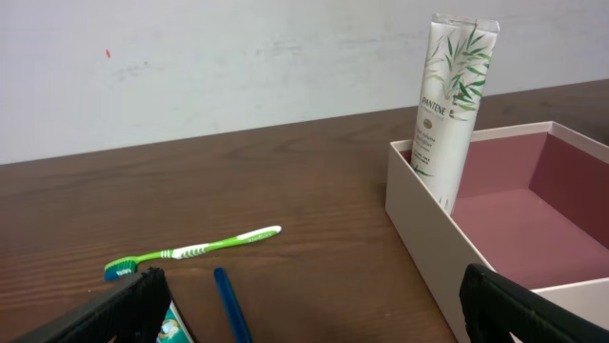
Along the tool axis, the toothbrush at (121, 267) sits beyond the tool tip by 6.6 inches.
The side-to-side move that centers the gripper on the toothbrush is 7.5 inches left.
To grasp the white plastic tube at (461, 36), the jaws have to slide right.
